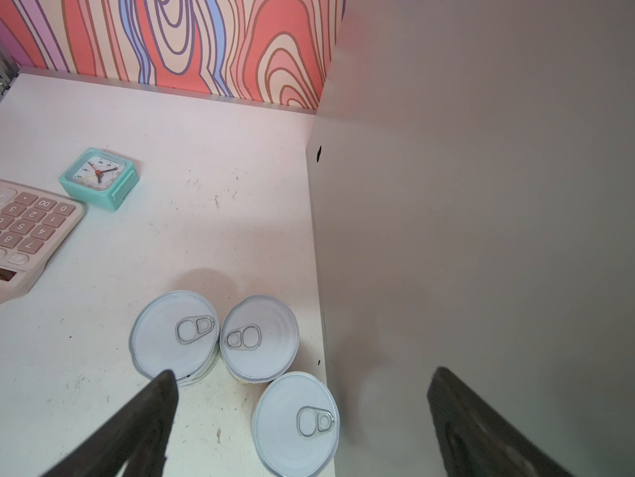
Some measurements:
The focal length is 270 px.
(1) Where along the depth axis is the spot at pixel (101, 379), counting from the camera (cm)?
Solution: 25.3 cm
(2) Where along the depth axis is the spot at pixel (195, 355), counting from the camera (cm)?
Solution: 23.2 cm
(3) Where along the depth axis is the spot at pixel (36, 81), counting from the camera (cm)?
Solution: 38.7 cm
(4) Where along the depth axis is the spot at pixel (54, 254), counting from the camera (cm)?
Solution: 28.9 cm
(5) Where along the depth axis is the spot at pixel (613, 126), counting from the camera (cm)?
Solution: 8.5 cm
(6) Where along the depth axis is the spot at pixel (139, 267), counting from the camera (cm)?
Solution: 30.8 cm
